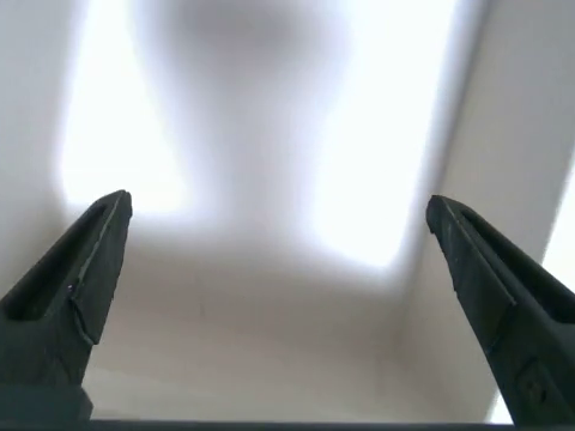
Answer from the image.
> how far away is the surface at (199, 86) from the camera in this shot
32 cm
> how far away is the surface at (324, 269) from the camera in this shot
37 cm
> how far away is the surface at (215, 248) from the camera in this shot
35 cm
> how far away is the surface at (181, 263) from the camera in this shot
36 cm
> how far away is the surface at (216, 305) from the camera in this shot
37 cm
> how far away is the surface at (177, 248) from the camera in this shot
35 cm
